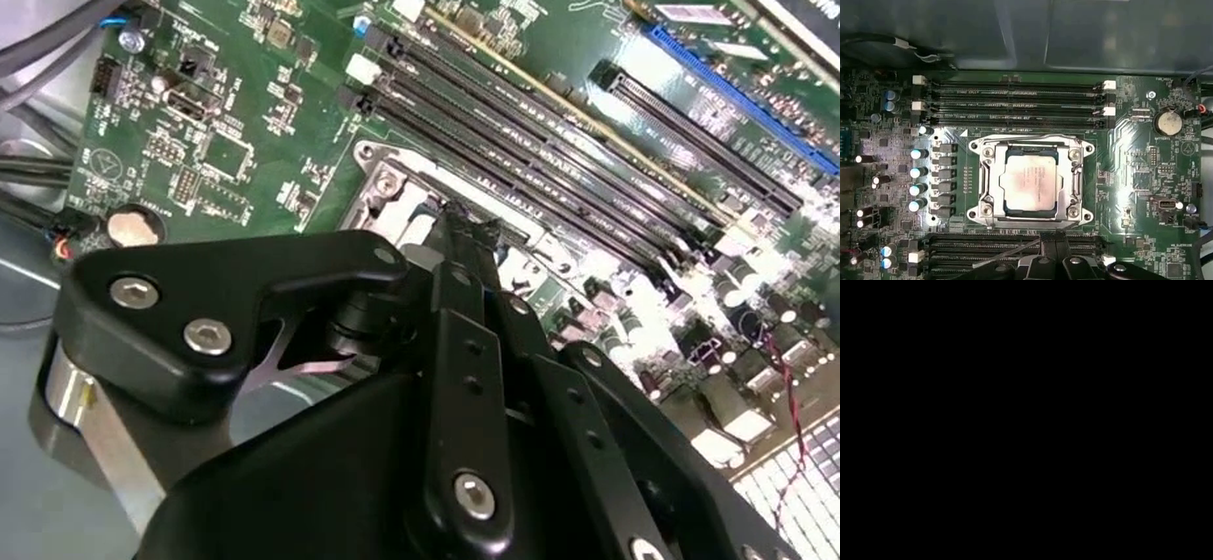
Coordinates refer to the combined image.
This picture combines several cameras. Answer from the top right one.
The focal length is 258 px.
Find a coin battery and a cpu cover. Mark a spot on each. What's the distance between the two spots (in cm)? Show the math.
Coin battery: pixel (1169, 121), depth ≈ 21.0 cm
Cpu cover: pixel (1074, 179), depth ≈ 20.6 cm
Difference across the image ≈ 9.2 cm
Depth difference = 21.0 − 20.6 = 0.4 cm
Total distance = √(difference across the image² + depth difference²) = √(9.2² + 0.4²) = 9.2 cm
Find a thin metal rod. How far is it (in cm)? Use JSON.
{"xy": [1004, 253], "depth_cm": 20.4}
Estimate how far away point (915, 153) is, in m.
0.201
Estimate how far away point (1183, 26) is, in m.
0.134
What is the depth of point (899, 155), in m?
0.209
